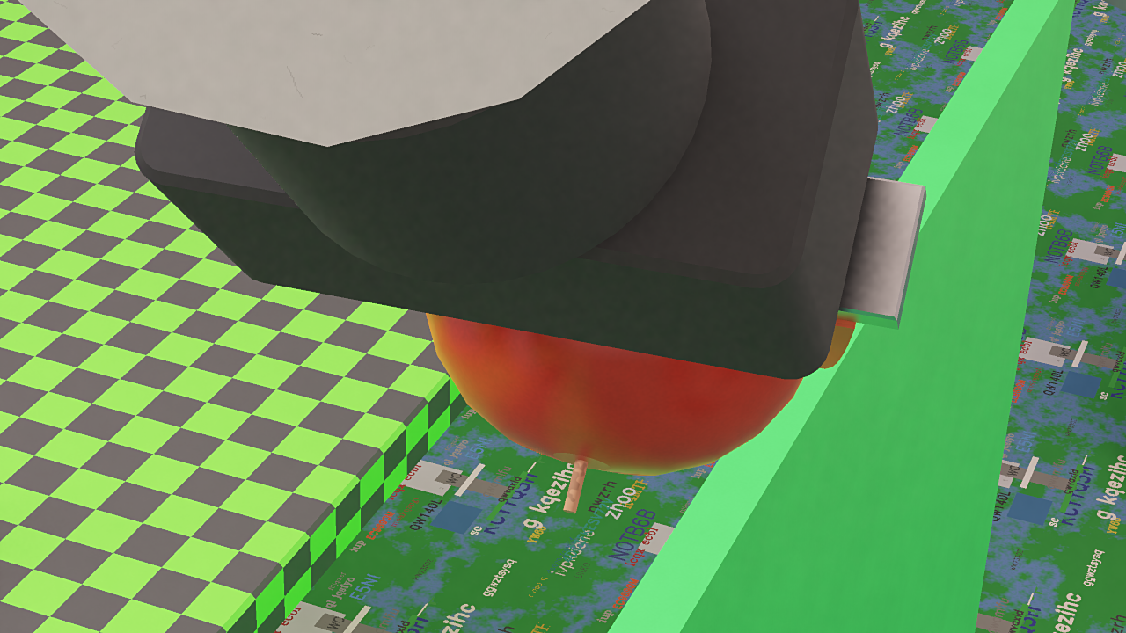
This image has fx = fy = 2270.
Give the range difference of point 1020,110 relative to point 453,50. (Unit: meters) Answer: Point 1020,110 is 0.900 m farther back.
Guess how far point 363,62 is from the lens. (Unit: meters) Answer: Point 363,62 sits about 0.196 m away.
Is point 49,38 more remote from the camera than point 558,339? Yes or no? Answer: Yes
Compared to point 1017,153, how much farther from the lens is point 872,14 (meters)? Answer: Point 872,14 is 2.031 m farther back.
